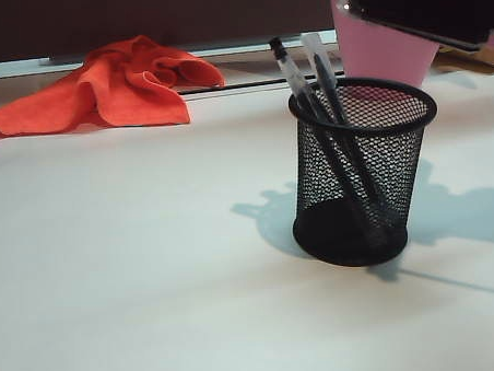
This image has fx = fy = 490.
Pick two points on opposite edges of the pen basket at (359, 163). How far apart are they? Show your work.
Actual size ≈ 12.3 cm
Edge pixels: (362, 79), (362, 265)
Size in pixels = 265 − 79 = 186 px
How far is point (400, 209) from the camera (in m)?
0.32
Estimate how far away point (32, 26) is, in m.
0.59
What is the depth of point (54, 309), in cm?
29.6
